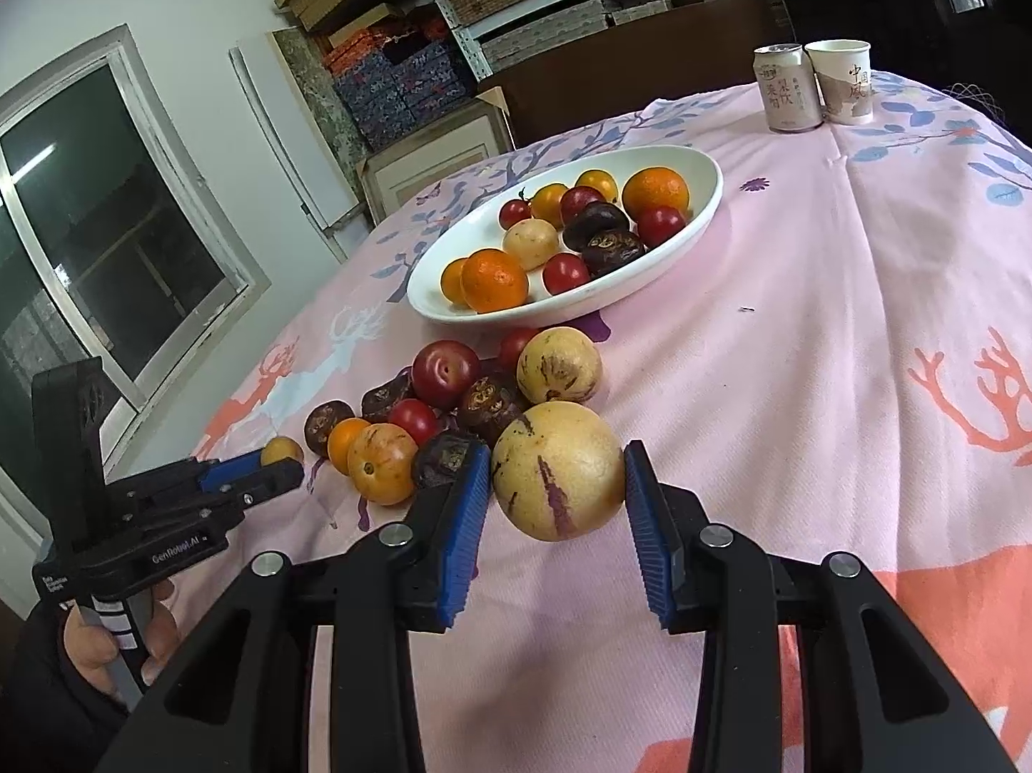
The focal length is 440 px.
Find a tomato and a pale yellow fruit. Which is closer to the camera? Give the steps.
Tomato: pixel (564, 272), depth ~ 26.0 cm
Pale yellow fruit: pixel (557, 462), depth ~ 11.0 cm
Depths: 11.0 < 26.0
Answer: pale yellow fruit
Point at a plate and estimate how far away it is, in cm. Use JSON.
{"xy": [477, 230], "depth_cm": 41.0}
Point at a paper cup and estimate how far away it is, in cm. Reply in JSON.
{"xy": [842, 66], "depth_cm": 29.3}
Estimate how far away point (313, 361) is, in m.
0.38
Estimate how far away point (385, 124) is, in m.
1.44
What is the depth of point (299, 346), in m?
0.44
